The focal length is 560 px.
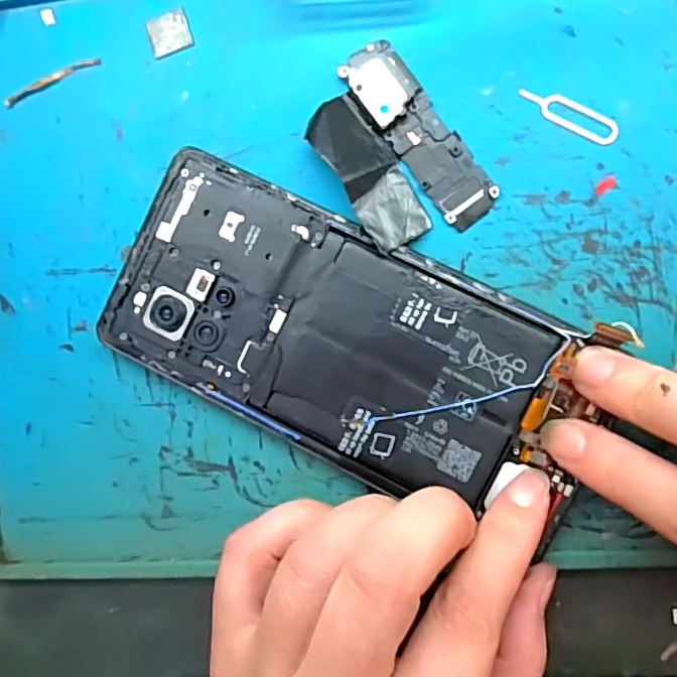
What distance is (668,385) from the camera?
149 mm

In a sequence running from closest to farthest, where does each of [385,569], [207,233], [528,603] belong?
1. [385,569]
2. [528,603]
3. [207,233]

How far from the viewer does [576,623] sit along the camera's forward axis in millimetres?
185

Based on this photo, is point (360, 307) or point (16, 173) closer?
point (360, 307)

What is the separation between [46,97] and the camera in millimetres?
203

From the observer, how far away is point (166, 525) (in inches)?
7.91

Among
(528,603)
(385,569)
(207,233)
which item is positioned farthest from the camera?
(207,233)

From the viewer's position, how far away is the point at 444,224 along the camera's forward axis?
186mm

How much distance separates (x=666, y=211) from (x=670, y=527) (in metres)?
0.10

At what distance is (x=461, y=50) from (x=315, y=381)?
11.8 centimetres

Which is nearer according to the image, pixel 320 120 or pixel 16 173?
pixel 320 120

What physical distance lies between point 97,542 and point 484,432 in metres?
0.14

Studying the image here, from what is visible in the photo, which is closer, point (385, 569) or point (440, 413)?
point (385, 569)

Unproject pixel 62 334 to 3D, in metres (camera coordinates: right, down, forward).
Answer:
(-0.100, -0.001, 0.205)

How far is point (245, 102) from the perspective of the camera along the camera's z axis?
194 millimetres

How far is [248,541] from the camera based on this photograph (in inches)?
6.79

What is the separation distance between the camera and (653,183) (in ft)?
0.58

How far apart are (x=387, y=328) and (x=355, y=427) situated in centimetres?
3.4

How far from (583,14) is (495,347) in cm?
10.9

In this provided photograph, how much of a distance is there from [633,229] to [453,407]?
0.08 m

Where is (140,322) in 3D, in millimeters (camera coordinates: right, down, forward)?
(-68, -5, 193)

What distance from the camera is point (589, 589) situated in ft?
0.60

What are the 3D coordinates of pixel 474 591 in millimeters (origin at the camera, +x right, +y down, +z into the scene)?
(37, 69, 153)
